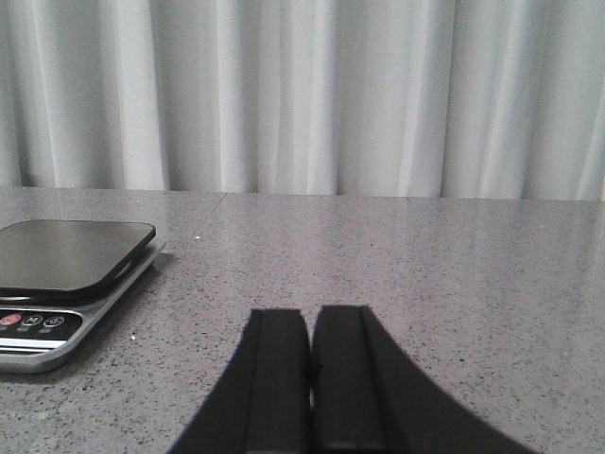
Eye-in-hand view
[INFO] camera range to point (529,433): 25.1 cm.
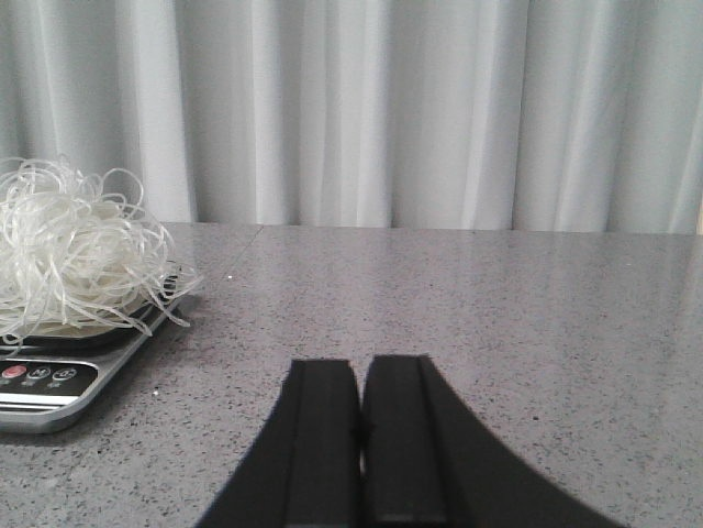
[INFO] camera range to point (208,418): 31.0 cm.
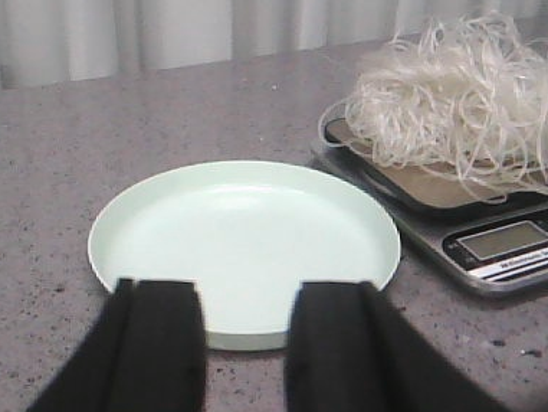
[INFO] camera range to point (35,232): 45.8 cm.
